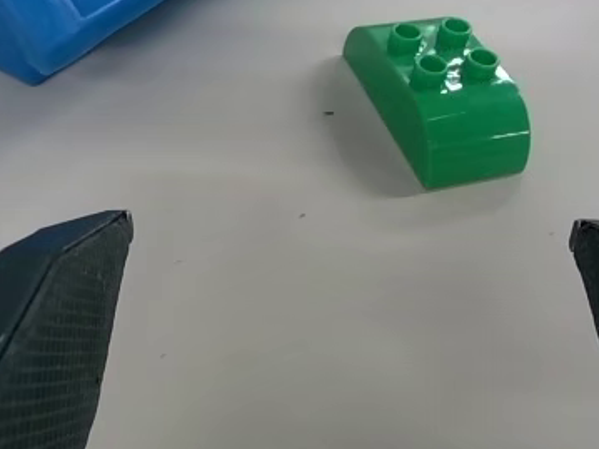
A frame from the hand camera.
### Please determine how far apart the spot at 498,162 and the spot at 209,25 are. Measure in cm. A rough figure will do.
10cm

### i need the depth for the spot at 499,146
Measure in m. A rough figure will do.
0.17m

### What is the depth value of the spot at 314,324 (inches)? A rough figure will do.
5in

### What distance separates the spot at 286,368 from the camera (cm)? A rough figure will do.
13cm

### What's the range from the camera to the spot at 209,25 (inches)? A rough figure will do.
8in

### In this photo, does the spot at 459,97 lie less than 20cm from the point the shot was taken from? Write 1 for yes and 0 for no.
1

